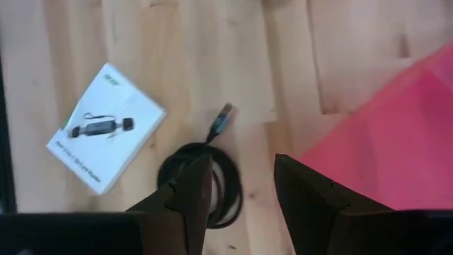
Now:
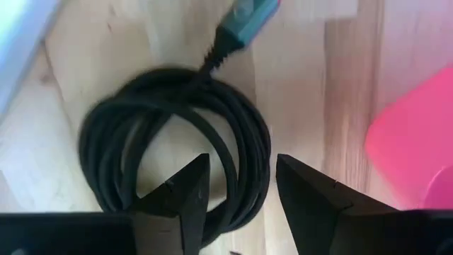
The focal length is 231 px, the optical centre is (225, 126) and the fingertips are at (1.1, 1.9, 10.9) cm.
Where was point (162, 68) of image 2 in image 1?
[193, 142]
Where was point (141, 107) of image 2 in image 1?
[187, 159]
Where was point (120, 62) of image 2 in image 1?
[181, 141]
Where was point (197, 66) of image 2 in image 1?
[204, 141]
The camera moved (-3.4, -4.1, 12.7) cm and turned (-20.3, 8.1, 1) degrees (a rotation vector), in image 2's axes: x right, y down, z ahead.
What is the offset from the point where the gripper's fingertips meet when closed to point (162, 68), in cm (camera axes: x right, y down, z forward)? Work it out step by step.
Same point in image 1: (193, 142)
Lens distortion: small, but the parallax is too slight for a reliable depth
Depth ≈ 10.0 cm
Right of the camera = (x − centre x) × depth / focal length = (162 − 225) × 10.0 / 231 = -2.7 cm
Down from the camera = (y − centre y) × depth / focal length = (68 − 126) × 10.0 / 231 = -2.5 cm
Offset = (right, down, depth) − fingertips = (-2.7, -2.5, 10.0) − (1.1, 1.9, 10.9) = (-3.8, -4.4, -0.9) cm
Would closing now pinch that exact spot? no
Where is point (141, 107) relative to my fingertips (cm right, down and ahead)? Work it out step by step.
Same point in image 1: (187, 159)
Lens distortion: small
With the camera's turn undone = (187, 159) rotated by (20.3, -8.1, -1) degrees = (151, 77)
Disparity in y = 77 − 107 = -30 px
Pixels from centre = 77 − 126 = -49 px
Depth = (focal length × move down − pixels from centre × move ahead) / disparity = (231 × (-4.1) − (-49) × 12.7) / (-30) = (-947.1 − (-622.3)) / (-30) = -324.8 / (-30) = 10.8 cm
Right of the camera = (x − centre x) × depth / focal length = (141 − 225) × 10.8 / 231 = -3.9 cm
Down from the camera = (y − centre y) × depth / focal length = (107 − 126) × 10.8 / 231 = -0.9 cm
Offset = (right, down, depth) − fingertips = (-3.9, -0.9, 10.8) − (1.1, 1.9, 10.9) = (-5.0, -2.8, -0.1) cm
Would closing now pinch that exact spot? no
